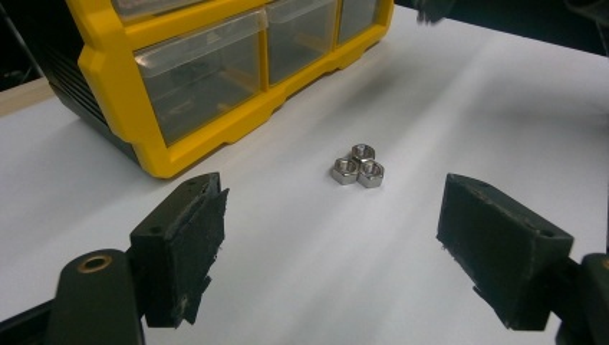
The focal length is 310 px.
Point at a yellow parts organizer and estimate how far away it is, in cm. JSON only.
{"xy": [193, 68], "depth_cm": 23.3}
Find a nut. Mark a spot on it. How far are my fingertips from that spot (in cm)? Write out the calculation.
Where the fingertips would meet: at (331, 193), depth ≈ 11.4 cm
Nut: at (371, 168), depth ≈ 26.6 cm
Forward = object depth - fingertip depth = 26.6 - 11.4 = 15.2 cm
Right of the fingertips ≈ 4.7 cm
Down from the fingertips ≈ -1.1 cm
Straight-line distance = √(forward² + right² + down²) = √(15.2² + 4.7² + (-1.1)²) = 15.9 cm
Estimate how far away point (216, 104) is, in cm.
27.1
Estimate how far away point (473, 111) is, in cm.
35.1
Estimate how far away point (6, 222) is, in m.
0.23
